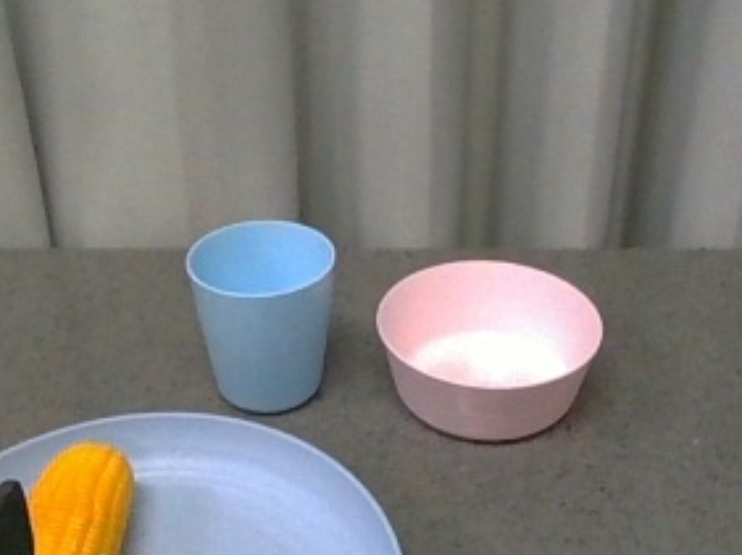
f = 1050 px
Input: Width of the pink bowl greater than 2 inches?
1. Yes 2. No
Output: 1.
